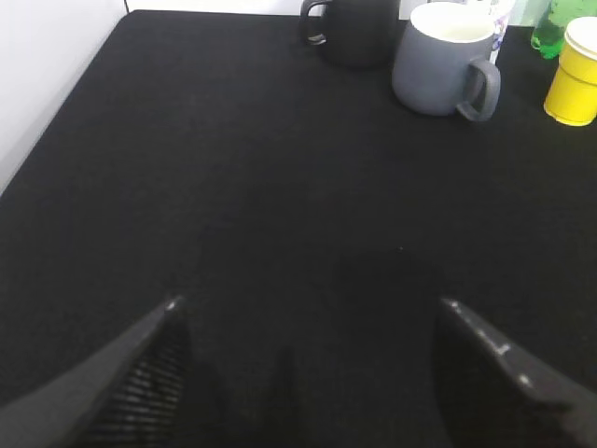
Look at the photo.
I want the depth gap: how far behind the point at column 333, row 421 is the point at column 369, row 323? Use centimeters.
4.2
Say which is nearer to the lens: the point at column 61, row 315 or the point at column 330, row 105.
point at column 61, row 315
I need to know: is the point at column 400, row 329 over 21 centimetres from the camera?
yes
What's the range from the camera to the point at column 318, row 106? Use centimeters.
47.2
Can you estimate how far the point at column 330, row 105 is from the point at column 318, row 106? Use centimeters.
1.3
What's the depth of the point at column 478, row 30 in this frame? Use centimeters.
44.4
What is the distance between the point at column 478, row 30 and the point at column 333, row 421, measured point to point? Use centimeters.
37.6
